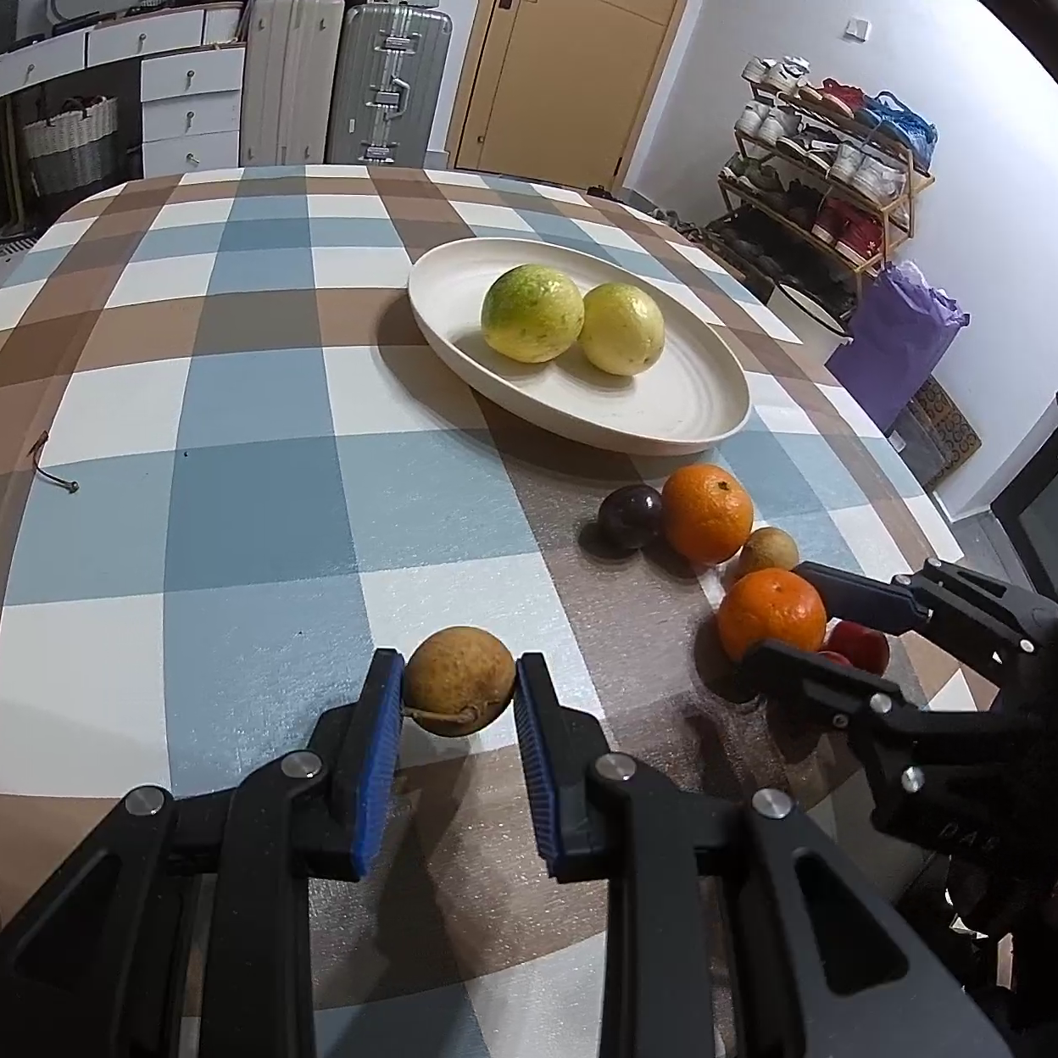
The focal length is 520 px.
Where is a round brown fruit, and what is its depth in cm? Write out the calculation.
Pixel: (457, 670)
Edges: (404, 682), (515, 682)
Size in the image = 515 - 404 = 111 px
Actual size ≈ 2.5 cm
Depth = focal length × actual size / size in the image = 520 × 2.5 / 111 = 11.7 cm
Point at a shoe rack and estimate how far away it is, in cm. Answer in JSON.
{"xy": [830, 196], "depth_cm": 99.8}
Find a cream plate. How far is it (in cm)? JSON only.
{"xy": [686, 416], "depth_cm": 25.8}
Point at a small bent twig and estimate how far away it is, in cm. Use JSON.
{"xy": [52, 479], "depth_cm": 15.9}
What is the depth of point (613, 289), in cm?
23.4
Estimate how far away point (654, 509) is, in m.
0.181
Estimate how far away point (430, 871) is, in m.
0.115
